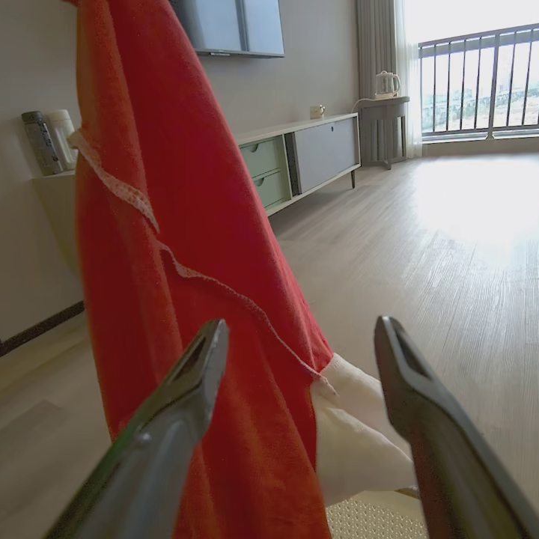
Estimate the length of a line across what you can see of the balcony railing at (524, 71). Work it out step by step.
True size ≈ 80.2 cm
Edge pixels: (521, 26), (528, 132)
Size in pixels = √((528 − 521)² + (132 − 26)²) = 106 px
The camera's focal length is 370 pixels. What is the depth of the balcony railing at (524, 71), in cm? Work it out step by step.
Distance = focal length × true size / size in pixels = 370 × 80.2 / 106 = 279.9 cm
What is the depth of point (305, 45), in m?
2.381
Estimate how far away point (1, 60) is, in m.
1.104
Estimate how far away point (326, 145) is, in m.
2.160
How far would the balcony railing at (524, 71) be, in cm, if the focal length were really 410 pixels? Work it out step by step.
Distance = focal length × true size / size in pixels = 410 × 80.2 / 106 = 310.2 cm
